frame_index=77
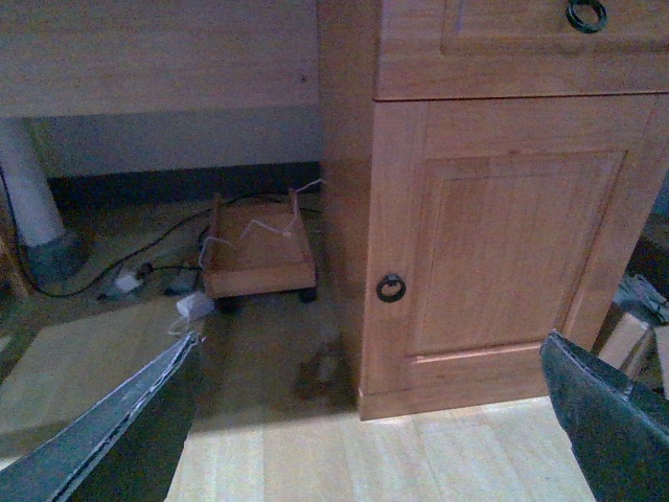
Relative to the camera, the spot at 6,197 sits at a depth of 39.7 in.
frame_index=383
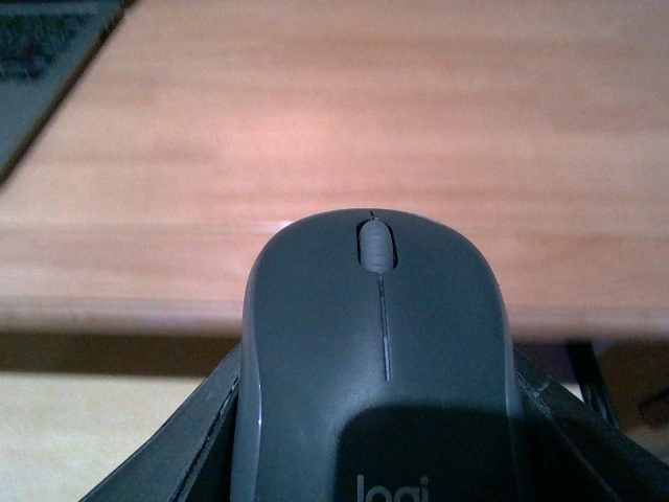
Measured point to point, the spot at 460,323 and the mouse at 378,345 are 0.7 in apart.
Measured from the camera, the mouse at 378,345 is 2.9 in away.
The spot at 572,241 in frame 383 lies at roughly 8.3 in from the camera.
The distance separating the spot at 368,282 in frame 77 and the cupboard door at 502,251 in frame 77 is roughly 7.3 in.
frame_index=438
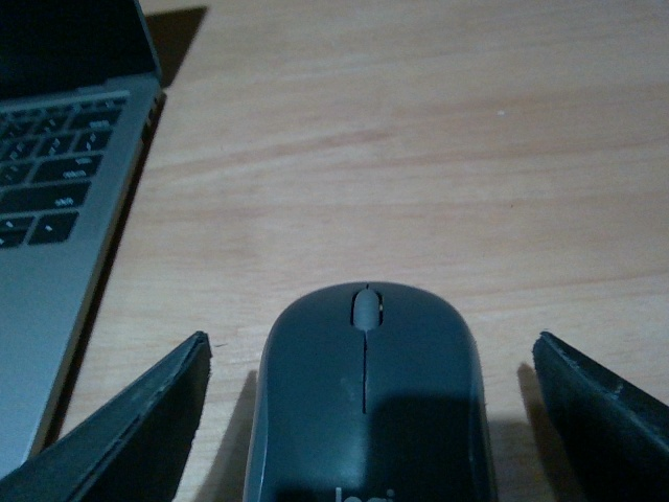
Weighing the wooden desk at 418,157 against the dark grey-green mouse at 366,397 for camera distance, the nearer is the dark grey-green mouse.
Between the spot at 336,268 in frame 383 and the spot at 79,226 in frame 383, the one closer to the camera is the spot at 336,268 in frame 383.
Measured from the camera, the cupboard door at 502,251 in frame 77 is 22.1 in away.
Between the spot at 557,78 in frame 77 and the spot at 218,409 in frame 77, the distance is 28.1 in.
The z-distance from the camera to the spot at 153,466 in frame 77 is 3.1 in.
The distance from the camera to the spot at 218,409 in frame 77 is 29.3 in.
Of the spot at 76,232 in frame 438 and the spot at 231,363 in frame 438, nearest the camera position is the spot at 231,363 in frame 438.
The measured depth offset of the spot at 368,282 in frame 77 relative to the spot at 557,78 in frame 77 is 4.5 in.
